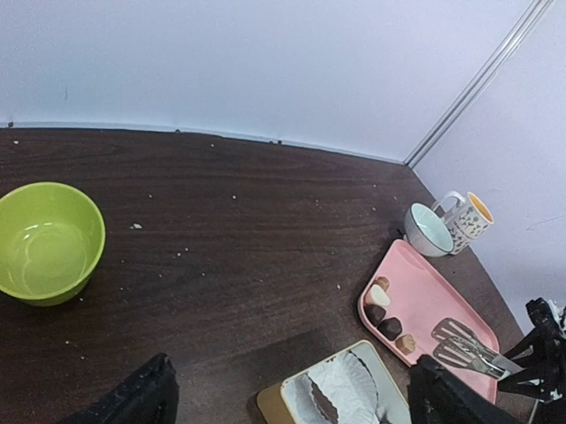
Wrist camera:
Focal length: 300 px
I want the depth gap: how far behind point column 172, row 290 is point column 124, row 144, in cm? Answer: Around 8.6 centimeters
From where the camera stands, is the tin at pixel column 340, row 393 or point column 494, row 21 closer? Answer: The tin at pixel column 340, row 393
Measure how far the tin at pixel column 340, row 393 and point column 124, row 144 are from each other. I need it in cm. Answer: Around 40.1 centimeters
Distance of point column 177, row 266 from the lens, in cm? Answer: Around 28.4 centimeters
Report the depth value at point column 98, row 170. I need it in cm. Answer: Around 30.4 centimeters
Estimate the distance from the camera to point column 455, row 212. I need it in cm. Answer: Around 55.4 centimeters
How far is point column 494, row 21 located from point column 172, row 290, in cm? Answer: Around 87.9 centimeters
